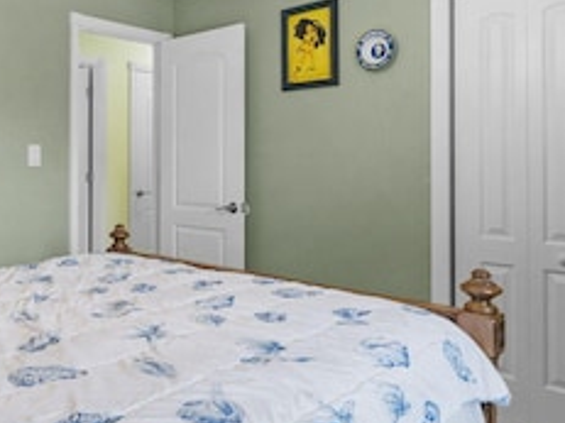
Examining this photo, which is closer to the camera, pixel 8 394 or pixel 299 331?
pixel 8 394

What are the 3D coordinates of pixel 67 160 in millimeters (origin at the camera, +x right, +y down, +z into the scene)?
(-1266, -301, 3248)

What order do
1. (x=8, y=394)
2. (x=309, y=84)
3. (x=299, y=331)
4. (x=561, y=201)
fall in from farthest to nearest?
1. (x=309, y=84)
2. (x=561, y=201)
3. (x=299, y=331)
4. (x=8, y=394)

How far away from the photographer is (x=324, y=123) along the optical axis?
3317 millimetres

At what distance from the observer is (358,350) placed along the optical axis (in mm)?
1336

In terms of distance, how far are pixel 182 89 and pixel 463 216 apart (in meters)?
1.81

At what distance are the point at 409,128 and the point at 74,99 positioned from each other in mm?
1812

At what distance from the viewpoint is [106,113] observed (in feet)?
15.2

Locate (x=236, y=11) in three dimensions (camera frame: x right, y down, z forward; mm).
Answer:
(-323, -1221, 3601)

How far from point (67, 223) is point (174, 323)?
2018mm

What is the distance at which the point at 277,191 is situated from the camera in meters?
3.50

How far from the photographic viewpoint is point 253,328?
149 centimetres

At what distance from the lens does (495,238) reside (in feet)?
9.54

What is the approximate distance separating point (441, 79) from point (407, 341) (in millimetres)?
1809

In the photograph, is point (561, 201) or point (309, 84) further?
point (309, 84)

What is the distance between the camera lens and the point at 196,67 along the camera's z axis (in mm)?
3647

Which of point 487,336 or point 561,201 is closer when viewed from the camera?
point 487,336

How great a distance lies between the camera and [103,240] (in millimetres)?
4640

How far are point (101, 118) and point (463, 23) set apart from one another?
2.79m

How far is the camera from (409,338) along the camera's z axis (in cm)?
147

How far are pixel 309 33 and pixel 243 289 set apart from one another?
185cm

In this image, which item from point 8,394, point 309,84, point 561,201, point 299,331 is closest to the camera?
point 8,394

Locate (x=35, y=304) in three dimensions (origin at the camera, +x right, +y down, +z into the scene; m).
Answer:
(-0.74, 0.27, 1.65)
